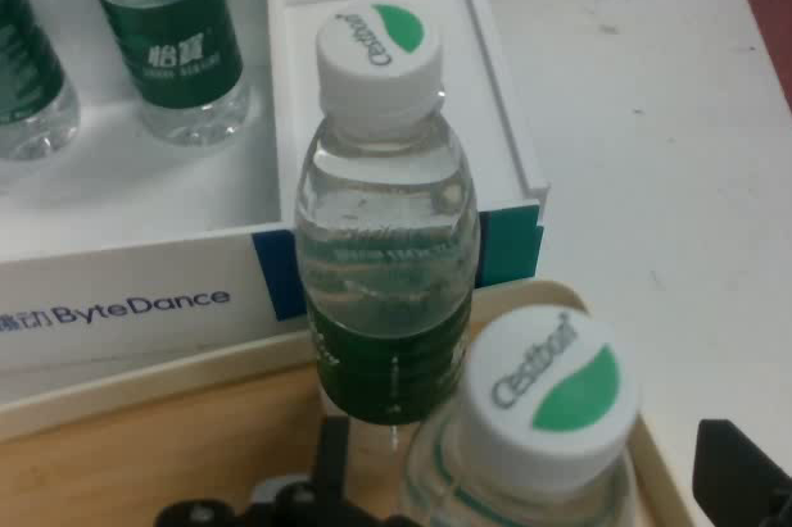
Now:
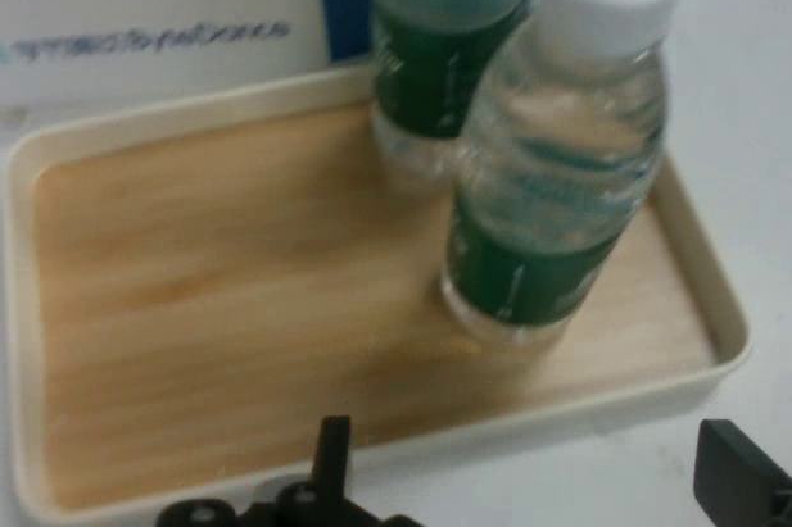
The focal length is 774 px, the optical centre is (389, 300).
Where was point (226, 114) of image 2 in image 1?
[161, 386]
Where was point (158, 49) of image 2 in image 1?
[88, 322]
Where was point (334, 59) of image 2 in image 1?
[278, 320]
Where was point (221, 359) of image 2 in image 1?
out of view
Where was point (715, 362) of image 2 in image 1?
out of view
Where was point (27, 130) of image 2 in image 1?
out of view
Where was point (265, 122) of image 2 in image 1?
[204, 390]
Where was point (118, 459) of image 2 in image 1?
out of view
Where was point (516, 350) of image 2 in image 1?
out of view
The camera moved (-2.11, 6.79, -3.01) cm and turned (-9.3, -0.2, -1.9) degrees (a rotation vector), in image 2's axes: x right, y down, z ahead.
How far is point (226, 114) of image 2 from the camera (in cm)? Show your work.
In image 1: (161, 386)
Lens distortion: small
Without the rotation = (161, 386) rotated by (9.3, 0.2, 1.9) degrees = (164, 252)
Shift in y = 252 - 114 = 138 px
Pixels from centre = 252 - 300 = -48 px
Depth = (focal length × move down - pixels from centre × move ahead) / shift = (774 × 6.79 - (-48) × (-3.01)) / 138 = (5255.46 - 144.48) / 138 = 5110.98 / 138 = 37.0 cm
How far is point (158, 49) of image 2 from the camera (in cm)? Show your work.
In image 1: (88, 322)
Lens distortion: small
Without the rotation = (88, 322) rotated by (9.3, 0.2, 1.9) degrees = (90, 186)
Shift in y = 186 - 49 = 137 px
Pixels from centre = 186 - 300 = -114 px
Depth = (focal length × move down - pixels from centre × move ahead) / shift = (774 × 6.79 - (-114) × (-3.01)) / 137 = (5255.46 - 343.14) / 137 = 4912.32 / 137 = 35.9 cm
